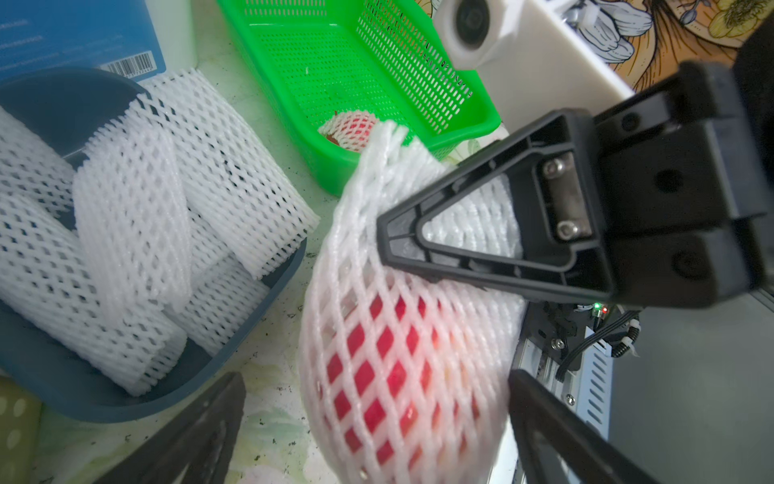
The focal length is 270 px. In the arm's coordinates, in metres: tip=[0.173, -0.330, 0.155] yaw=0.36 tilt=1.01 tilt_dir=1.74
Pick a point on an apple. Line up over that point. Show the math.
Apple: at (388, 402)
Where the gripper would land: (379, 387)
Offset right in the picture ≈ -0.007 m, ignoring height (the point only appears right of the landing spot because of the viewpoint)
Offset up in the picture ≈ -0.004 m
Picture right, in the arm's axes = (cos(yaw), sin(yaw)) = (cos(0.36), sin(0.36)) = (0.936, 0.352)
Picture up, in the arm's axes = (-sin(yaw), cos(yaw)) = (-0.352, 0.936)
Move = offset right × picture right + offset up × picture up = -0.007 × (0.936, 0.352) + (-0.004) × (-0.352, 0.936) = (-0.005, -0.006) m
New position = tip + move = (0.173, -0.330) + (-0.005, -0.006) = (0.168, -0.336) m
Distance to move = √((-0.005)² + (-0.006)²) = 0.008 m
Lined up before moving (within 0.02 m)? 0.008 < 0.02, so yes
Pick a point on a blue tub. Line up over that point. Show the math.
Blue tub: at (218, 361)
Where the gripper would land: (379, 387)
Offset right in the picture ≈ -0.070 m
Offset up in the picture ≈ 0.015 m
Picture right, in the arm's axes = (cos(yaw), sin(yaw)) = (cos(0.36), sin(0.36)) = (0.936, 0.352)
Picture up, in the arm's axes = (-sin(yaw), cos(yaw)) = (-0.352, 0.936)
Move = offset right × picture right + offset up × picture up = -0.070 × (0.936, 0.352) + 0.015 × (-0.352, 0.936) = (-0.071, -0.011) m
New position = tip + move = (0.173, -0.330) + (-0.071, -0.011) = (0.102, -0.341) m
Distance to move = √((-0.071)² + (-0.011)²) = 0.072 m
Lined up before moving (within 0.02 m)? 0.072 ≥ 0.02, so no
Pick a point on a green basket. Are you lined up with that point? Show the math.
Green basket: at (302, 137)
Where the gripper would land: (379, 387)
Offset right in the picture ≈ -0.046 m
Offset up in the picture ≈ 0.166 m
Picture right, in the arm's axes = (cos(yaw), sin(yaw)) = (cos(0.36), sin(0.36)) = (0.936, 0.352)
Picture up, in the arm's axes = (-sin(yaw), cos(yaw)) = (-0.352, 0.936)
Move = offset right × picture right + offset up × picture up = -0.046 × (0.936, 0.352) + 0.166 × (-0.352, 0.936) = (-0.101, 0.139) m
New position = tip + move = (0.173, -0.330) + (-0.101, 0.139) = (0.072, -0.191) m
Distance to move = √((-0.101)² + 0.139²) = 0.172 m
Lined up (within 0.02 m)? 0.172 ≥ 0.02, so no
